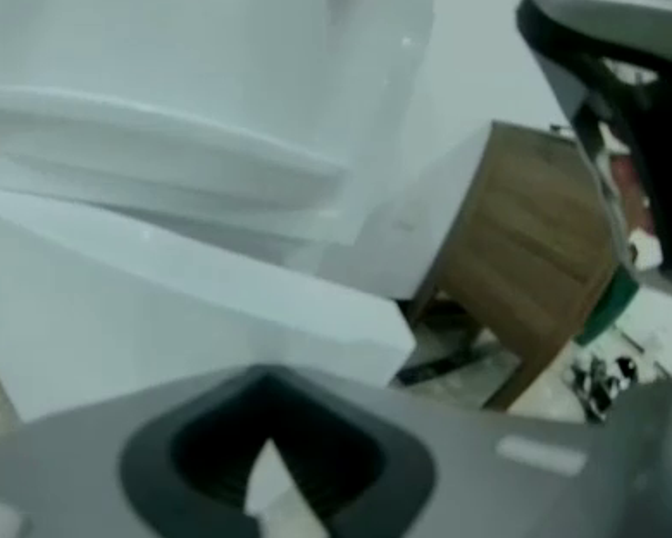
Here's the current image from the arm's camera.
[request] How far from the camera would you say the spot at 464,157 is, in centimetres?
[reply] 72.4 centimetres
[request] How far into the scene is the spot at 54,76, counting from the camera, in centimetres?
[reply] 6.9 centimetres
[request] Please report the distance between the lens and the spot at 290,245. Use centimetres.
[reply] 22.3 centimetres
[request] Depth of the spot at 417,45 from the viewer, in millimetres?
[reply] 148 millimetres
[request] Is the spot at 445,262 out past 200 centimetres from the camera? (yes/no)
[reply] no
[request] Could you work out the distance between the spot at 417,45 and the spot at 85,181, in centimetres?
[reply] 23.0 centimetres
